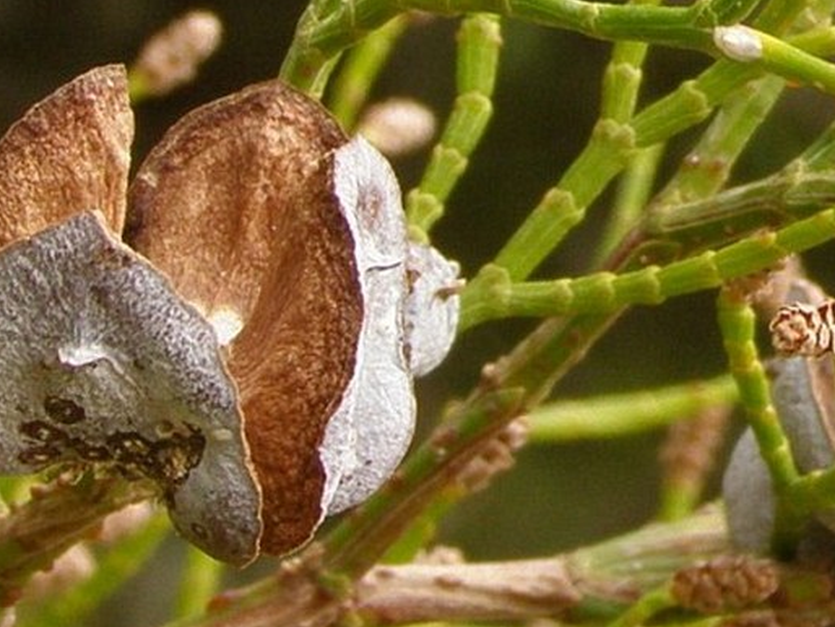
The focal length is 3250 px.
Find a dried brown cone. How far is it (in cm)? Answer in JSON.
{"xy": [255, 272], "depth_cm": 10.2}
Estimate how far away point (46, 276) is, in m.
0.095
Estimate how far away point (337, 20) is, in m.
0.111
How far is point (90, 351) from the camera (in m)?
0.096
